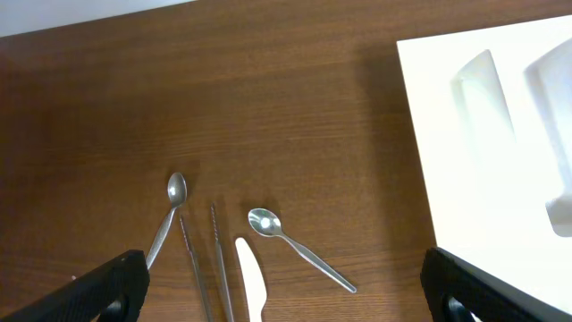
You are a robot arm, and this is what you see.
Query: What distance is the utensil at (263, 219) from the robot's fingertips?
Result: 23.8cm
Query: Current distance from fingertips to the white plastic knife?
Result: 25.1cm
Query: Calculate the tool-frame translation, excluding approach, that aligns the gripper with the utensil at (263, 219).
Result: 2.8cm to the left, 13.1cm down
